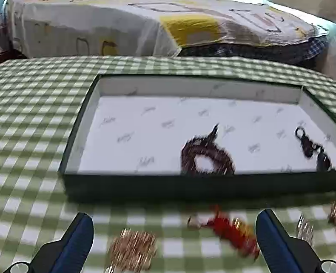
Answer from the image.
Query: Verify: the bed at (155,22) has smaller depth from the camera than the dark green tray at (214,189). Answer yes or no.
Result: No
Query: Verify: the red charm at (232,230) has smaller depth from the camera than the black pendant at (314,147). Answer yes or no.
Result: Yes
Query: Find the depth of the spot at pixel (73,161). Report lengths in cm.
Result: Looks like 23.2 centimeters.
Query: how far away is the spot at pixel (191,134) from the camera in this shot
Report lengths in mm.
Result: Roughly 309 millimeters.
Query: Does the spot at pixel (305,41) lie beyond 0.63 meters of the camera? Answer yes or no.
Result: Yes
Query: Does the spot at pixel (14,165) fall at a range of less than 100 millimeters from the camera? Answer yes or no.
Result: No
